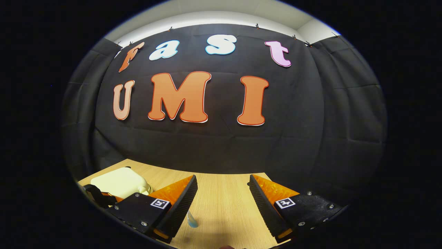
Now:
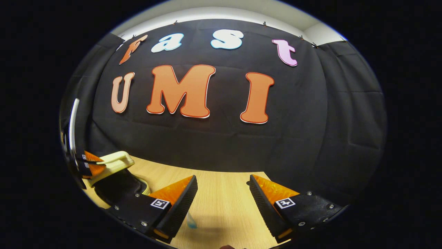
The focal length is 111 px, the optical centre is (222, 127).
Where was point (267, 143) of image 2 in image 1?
[266, 144]
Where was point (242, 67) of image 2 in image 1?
[237, 72]
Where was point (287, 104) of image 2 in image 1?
[283, 105]
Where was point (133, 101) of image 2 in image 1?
[134, 108]
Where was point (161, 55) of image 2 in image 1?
[159, 62]
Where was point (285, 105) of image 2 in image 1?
[281, 106]
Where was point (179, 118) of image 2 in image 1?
[179, 123]
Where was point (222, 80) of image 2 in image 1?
[218, 85]
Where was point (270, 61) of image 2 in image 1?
[264, 63]
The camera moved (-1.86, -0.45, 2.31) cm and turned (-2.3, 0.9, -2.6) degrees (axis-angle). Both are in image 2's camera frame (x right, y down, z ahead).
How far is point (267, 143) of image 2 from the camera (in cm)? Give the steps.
In image 1: (266, 144)
Lens distortion: small
Corrected for the turn = (266, 144) rotated by (2.3, -0.9, 2.6) degrees = (263, 141)
Shift in x = 263 - 267 = -4 px, too small to triangulate
Depth by eye ≈ 58.4 cm
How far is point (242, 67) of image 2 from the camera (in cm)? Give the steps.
In image 1: (237, 72)
Lens distortion: too large to triangulate
Depth by eye ≈ 49.2 cm
